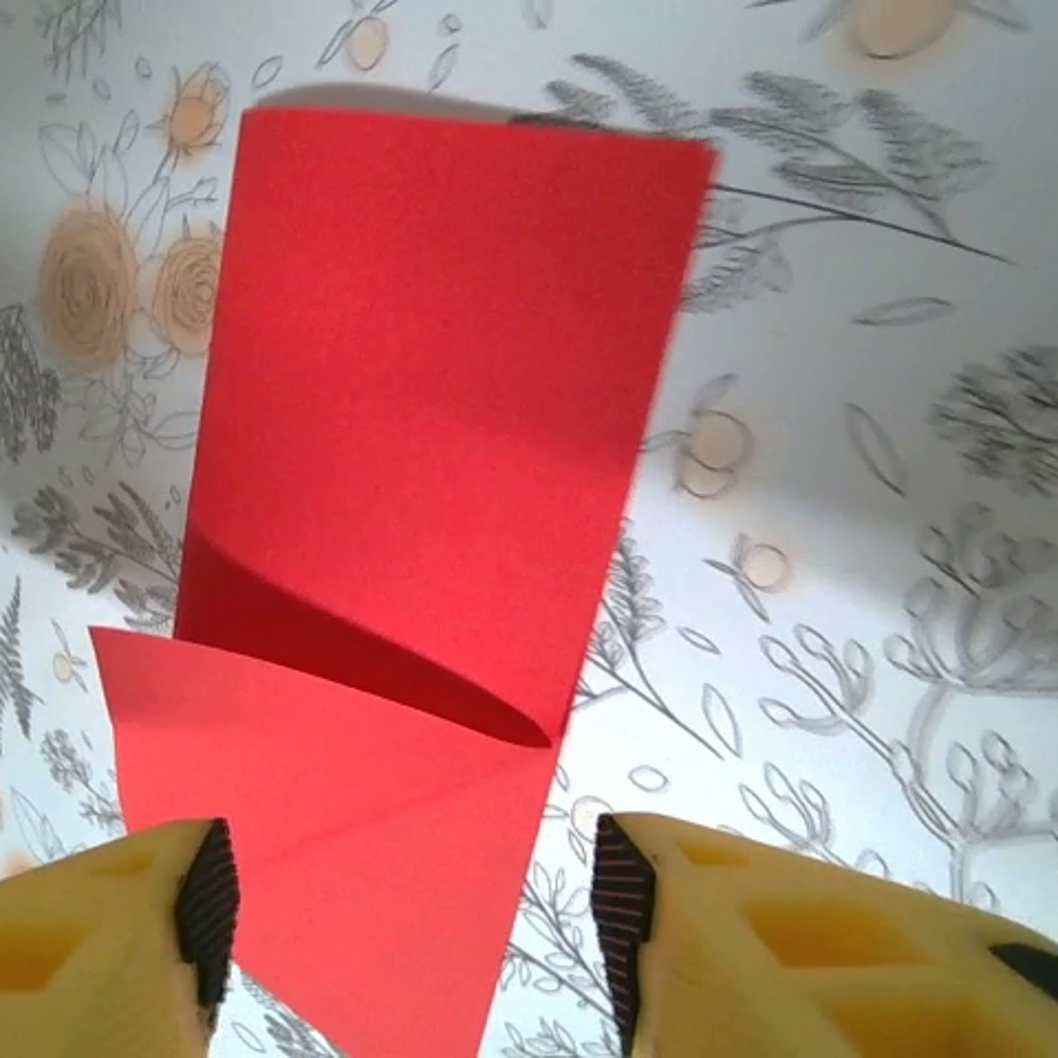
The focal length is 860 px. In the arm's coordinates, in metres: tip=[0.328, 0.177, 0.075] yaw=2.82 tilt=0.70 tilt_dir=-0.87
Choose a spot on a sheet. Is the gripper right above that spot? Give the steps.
Sheet: pixel (444, 375)
Going straight down, the gripper lands at: (632, 706)
Offset right in the image ≈ -0.035 m
Offset up in the image ≈ 0.057 m
Image right, in the arm's axes = (cos(yaw), sin(yaw)) = (cos(2.82), sin(2.82)) = (-0.949, 0.316)
Image up, in the arm's axes = (-sin(yaw), cos(yaw)) = (-0.316, -0.949)
Move = offset right · image right + offset up · image up = -0.035 · (-0.949, 0.316) + 0.057 · (-0.316, -0.949) = (0.015, -0.065) m
Goal = tip + move = (0.328, 0.177) + (0.015, -0.065) = (0.343, 0.112) m
Length of the move = √(0.015² + (-0.065)²) = 0.067 m
Lined up (within 0.02 m)? 0.067 ≥ 0.02, so no
